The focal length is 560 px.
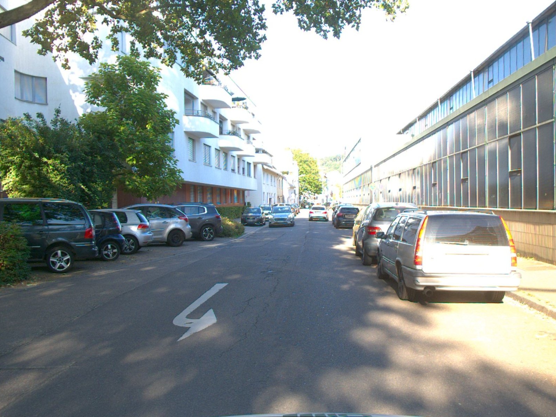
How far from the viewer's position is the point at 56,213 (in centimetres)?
1408

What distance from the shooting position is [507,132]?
50.3ft

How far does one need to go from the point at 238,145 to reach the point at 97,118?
19.9 metres

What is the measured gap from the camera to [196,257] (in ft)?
56.4

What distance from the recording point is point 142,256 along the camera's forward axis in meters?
18.2

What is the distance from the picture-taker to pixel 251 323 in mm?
7114

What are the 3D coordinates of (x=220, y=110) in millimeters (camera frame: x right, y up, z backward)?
(-5071, 8249, -49578)

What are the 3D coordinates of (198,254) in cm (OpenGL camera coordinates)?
(-259, -143, -1843)

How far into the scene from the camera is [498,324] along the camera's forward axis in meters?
7.12

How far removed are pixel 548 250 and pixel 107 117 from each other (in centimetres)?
2205

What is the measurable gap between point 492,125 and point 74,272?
12.3 metres

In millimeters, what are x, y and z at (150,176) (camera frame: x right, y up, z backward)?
(-6901, 1641, -30636)

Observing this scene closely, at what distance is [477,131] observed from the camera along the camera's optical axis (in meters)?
18.1

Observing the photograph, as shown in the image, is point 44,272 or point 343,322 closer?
point 343,322

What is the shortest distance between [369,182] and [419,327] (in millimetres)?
48045

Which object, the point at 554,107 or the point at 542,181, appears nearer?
the point at 554,107

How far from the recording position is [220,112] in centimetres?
4963

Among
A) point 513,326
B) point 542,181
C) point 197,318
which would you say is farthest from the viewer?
point 542,181

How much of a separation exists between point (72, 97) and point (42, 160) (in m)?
12.3

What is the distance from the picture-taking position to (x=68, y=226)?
14.1 meters

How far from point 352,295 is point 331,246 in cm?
1125

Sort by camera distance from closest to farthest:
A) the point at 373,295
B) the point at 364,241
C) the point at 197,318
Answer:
the point at 197,318, the point at 373,295, the point at 364,241

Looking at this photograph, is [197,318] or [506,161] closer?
[197,318]
